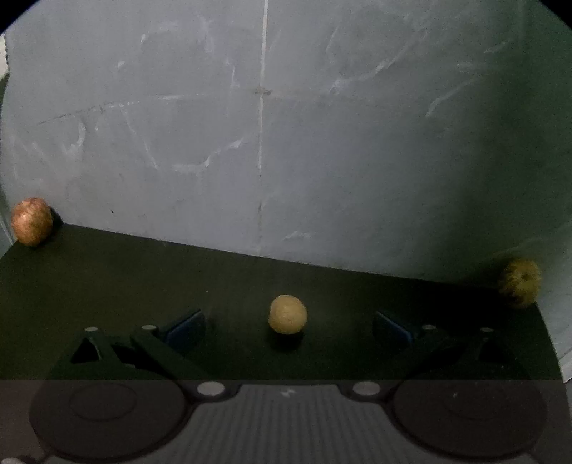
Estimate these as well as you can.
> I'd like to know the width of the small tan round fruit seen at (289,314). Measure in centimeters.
2.5 centimeters.
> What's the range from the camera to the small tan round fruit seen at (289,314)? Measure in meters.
0.172 meters.
